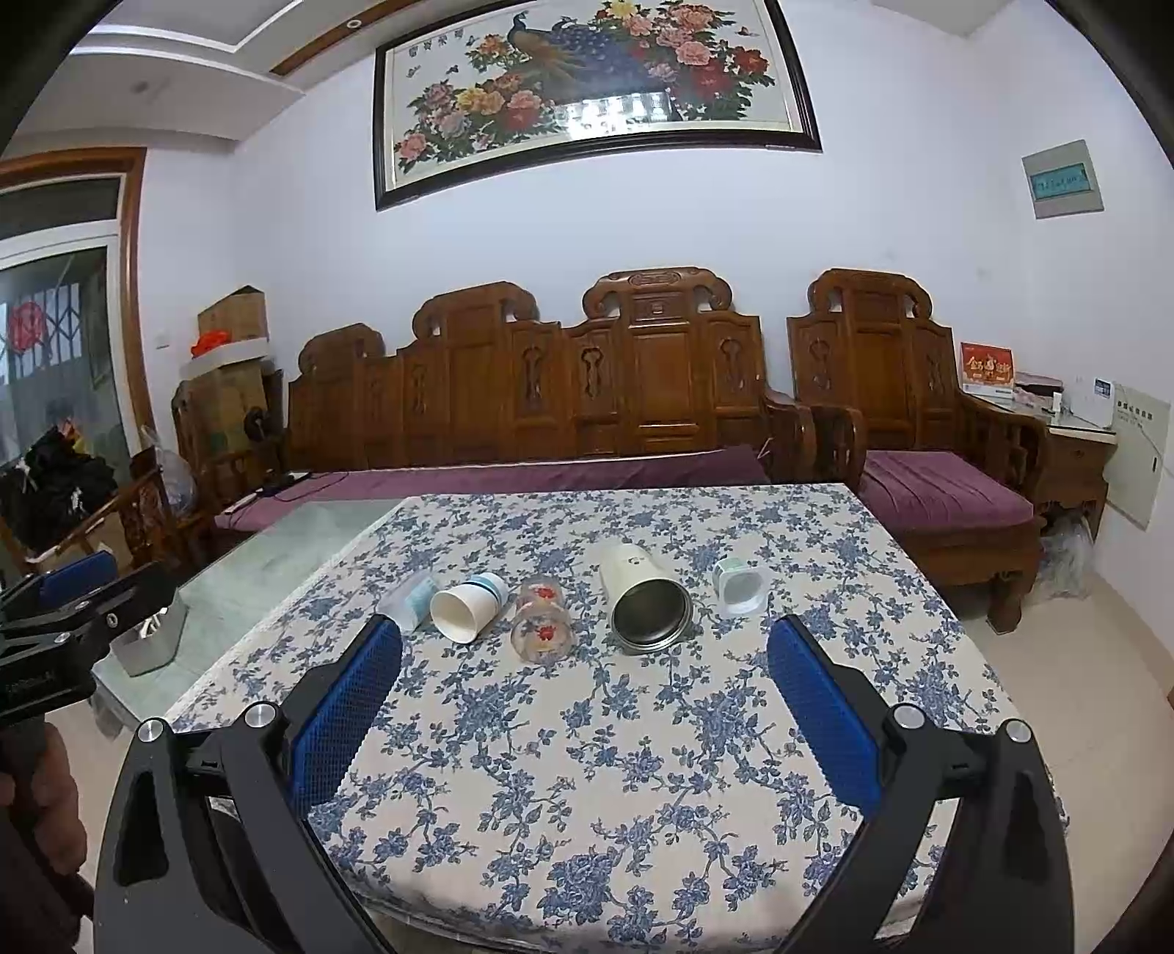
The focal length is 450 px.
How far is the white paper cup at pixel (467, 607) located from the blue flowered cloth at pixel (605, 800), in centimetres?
27.3 centimetres.
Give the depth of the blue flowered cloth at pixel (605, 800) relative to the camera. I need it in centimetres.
30.3 centimetres.
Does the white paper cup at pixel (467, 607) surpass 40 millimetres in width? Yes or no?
Yes.
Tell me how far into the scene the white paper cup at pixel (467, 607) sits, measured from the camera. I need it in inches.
19.6 inches.
